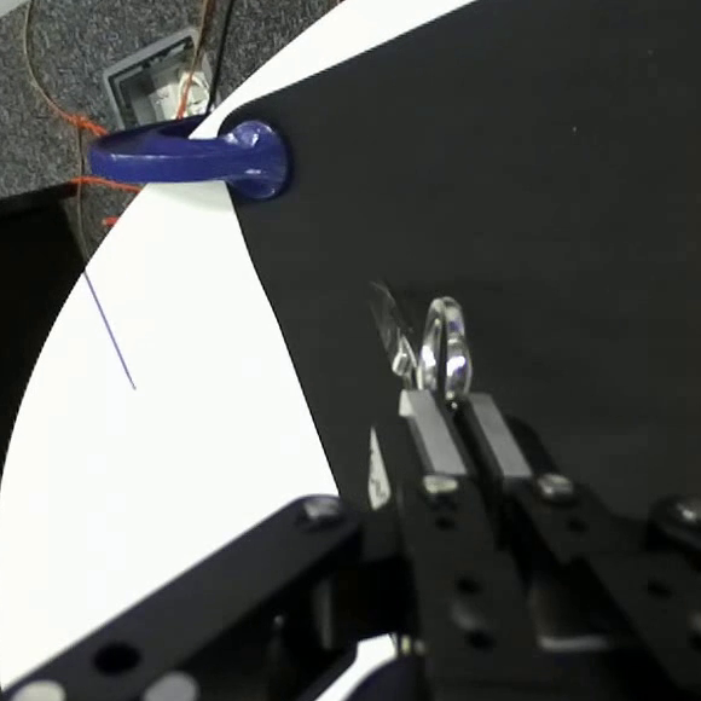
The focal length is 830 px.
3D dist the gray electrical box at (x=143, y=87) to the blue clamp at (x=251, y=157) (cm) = 105.4
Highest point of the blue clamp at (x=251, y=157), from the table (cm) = 3.5
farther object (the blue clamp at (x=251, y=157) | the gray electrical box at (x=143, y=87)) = gray electrical box
